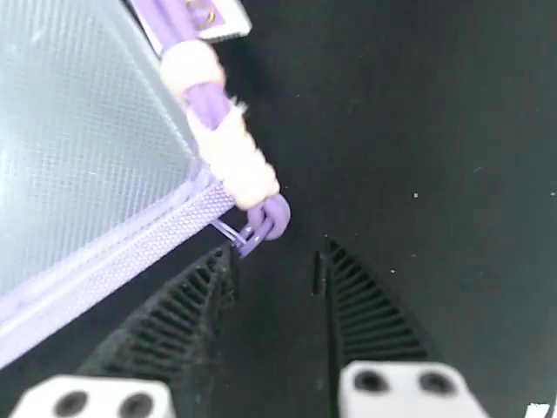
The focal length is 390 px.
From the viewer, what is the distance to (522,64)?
192 millimetres

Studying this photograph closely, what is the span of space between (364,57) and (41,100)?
0.121 meters

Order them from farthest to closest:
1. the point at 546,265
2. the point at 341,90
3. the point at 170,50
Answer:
the point at 546,265 > the point at 341,90 > the point at 170,50

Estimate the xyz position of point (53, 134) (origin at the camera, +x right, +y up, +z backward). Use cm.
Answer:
(-7.3, 2.3, -13.1)

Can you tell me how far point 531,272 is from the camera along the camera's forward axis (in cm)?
22.4

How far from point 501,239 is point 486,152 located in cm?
5.0

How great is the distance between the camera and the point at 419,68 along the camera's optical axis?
0.173m

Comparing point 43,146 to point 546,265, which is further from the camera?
point 546,265

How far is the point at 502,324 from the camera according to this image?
0.224 metres

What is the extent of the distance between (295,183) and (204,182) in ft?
0.127

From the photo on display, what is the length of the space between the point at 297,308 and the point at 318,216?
0.140ft

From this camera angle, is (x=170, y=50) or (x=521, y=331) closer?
(x=170, y=50)

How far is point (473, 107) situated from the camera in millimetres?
188

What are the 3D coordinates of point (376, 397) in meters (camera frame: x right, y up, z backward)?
(0.019, -0.036, -0.075)

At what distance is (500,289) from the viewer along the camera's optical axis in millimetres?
218

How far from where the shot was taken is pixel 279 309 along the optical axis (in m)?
0.173

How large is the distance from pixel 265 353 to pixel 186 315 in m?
0.087

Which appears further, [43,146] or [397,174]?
[397,174]

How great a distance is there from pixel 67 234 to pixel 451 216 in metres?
0.170

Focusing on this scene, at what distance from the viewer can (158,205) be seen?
0.146 meters

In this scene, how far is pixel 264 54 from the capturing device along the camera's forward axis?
5.87 inches

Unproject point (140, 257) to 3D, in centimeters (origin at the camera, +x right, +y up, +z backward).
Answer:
(-4.8, -1.9, -14.4)

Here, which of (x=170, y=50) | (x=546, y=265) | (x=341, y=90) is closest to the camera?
(x=170, y=50)
